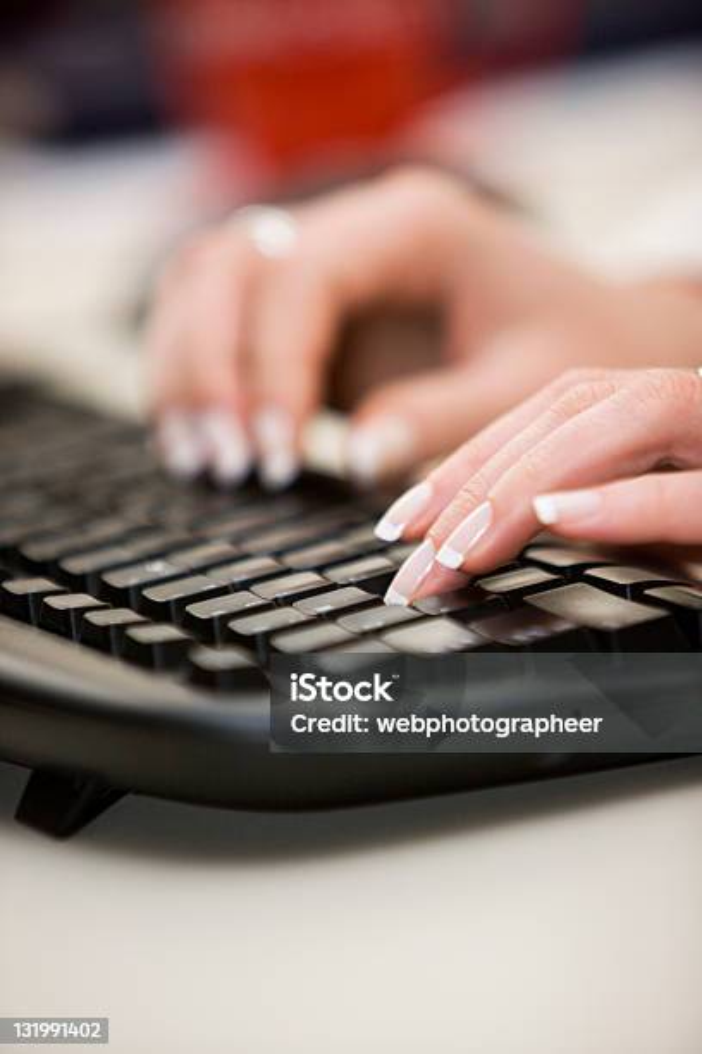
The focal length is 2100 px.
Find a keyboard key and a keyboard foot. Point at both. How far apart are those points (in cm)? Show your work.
Keyboard key: pixel (611, 619), depth ≈ 46.1 cm
Keyboard foot: pixel (64, 803), depth ≈ 46.9 cm
Offset in the image plane ≈ 12.8 cm
Depth offset = 46.9 - 46.1 = 0.8 cm
Straight-line distance = √(offset in the image plane² + depth offset²) = √(12.8² + 0.8²) = 12.8 cm
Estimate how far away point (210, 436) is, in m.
0.67
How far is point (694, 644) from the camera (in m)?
0.46
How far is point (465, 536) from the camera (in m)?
0.49
